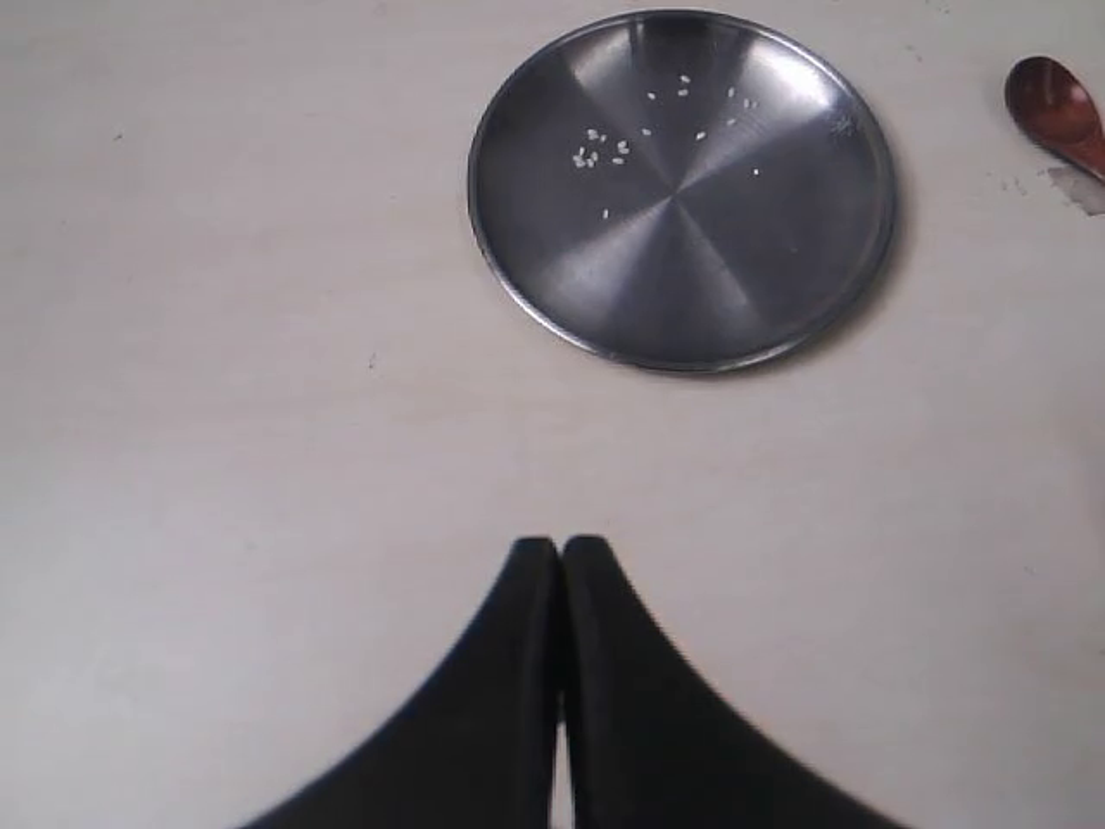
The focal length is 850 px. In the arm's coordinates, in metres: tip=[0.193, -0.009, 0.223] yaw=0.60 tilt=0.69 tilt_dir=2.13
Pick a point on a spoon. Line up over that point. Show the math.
Spoon: at (1048, 104)
Where the gripper would land: (530, 644)
Error right in the image ≈ 0.257 m
Error up in the image ≈ 0.260 m
Image right, in the arm's axes = (cos(yaw), sin(yaw)) = (cos(0.60), sin(0.60)) = (0.825, 0.565)
Image up, in the arm's axes = (-sin(yaw), cos(yaw)) = (-0.565, 0.825)
Move = error right · image right + error up · image up = 0.257 · (0.825, 0.565) + 0.260 · (-0.565, 0.825) = (0.065, 0.360) m
Target = tip + move = (0.193, -0.009) + (0.065, 0.360) = (0.258, 0.351) m
Distance to move = √(0.065² + 0.360²) = 0.366 m
Already lined up (within 0.02 m)? 0.366 ≥ 0.02, so no
